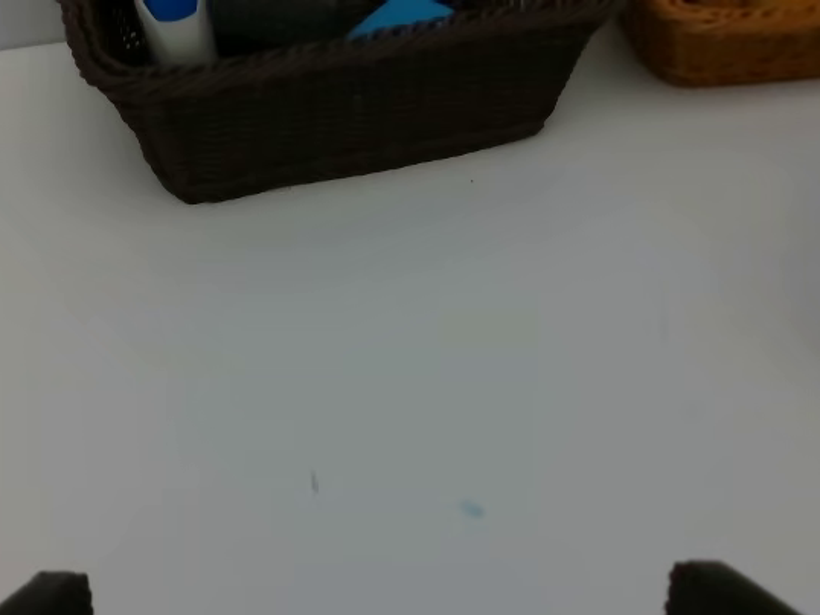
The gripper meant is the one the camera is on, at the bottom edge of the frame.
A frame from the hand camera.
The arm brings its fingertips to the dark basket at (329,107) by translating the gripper 0 inches to the left, 1 inch up and 15 inches forward.
